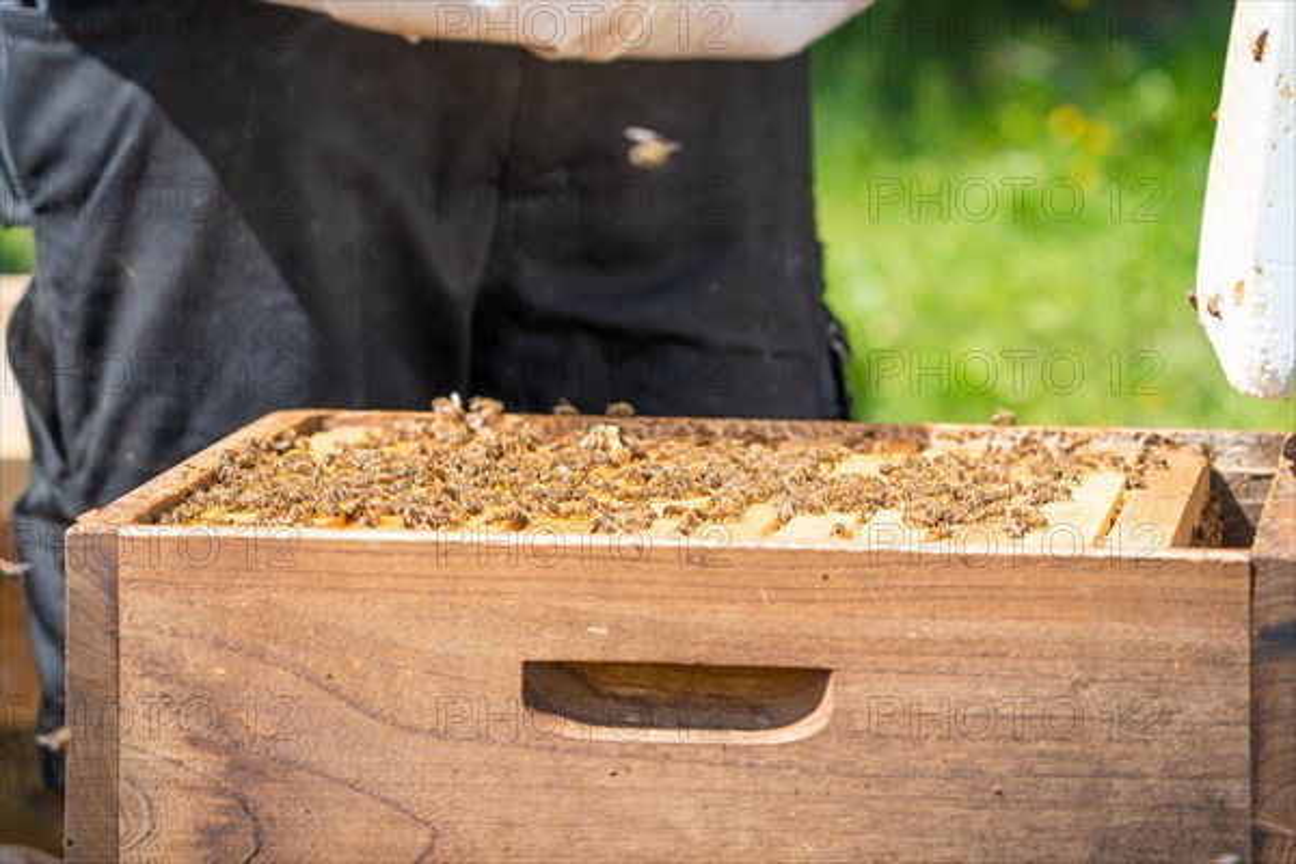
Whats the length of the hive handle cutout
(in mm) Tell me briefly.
Approximately 110mm.
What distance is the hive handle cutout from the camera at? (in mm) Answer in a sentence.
That's 1042mm.
